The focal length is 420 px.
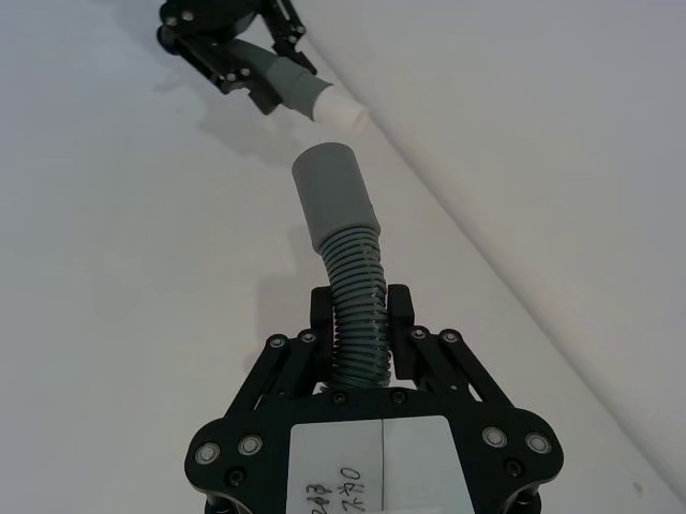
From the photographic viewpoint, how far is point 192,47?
0.771 feet

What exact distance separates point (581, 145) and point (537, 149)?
3.8 cm

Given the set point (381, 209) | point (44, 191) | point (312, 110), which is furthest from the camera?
point (381, 209)

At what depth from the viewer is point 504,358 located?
1.182 ft

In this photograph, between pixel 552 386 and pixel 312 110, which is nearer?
pixel 312 110

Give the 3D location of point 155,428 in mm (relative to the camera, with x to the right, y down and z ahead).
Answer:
(-115, 105, 255)

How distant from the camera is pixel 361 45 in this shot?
19.28 inches

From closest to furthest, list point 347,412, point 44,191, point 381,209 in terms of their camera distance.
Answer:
point 347,412 < point 44,191 < point 381,209

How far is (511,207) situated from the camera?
0.42 metres

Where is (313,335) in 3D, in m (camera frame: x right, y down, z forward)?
(-0.012, 0.029, 0.156)

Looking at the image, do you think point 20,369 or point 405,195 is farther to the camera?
point 405,195

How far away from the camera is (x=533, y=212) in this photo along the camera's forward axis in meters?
0.40

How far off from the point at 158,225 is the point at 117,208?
34 millimetres

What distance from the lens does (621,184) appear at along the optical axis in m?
0.33

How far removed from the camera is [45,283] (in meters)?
0.28

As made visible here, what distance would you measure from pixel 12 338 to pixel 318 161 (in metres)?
0.23

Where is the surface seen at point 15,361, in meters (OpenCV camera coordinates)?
(-0.200, 0.063, 0.252)

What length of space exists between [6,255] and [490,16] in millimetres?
426

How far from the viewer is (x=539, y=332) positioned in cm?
38.8

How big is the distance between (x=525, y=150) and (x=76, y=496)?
41.7cm

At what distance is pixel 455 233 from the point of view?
42.4 centimetres

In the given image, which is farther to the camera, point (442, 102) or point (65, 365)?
point (442, 102)

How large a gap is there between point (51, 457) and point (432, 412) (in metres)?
0.23
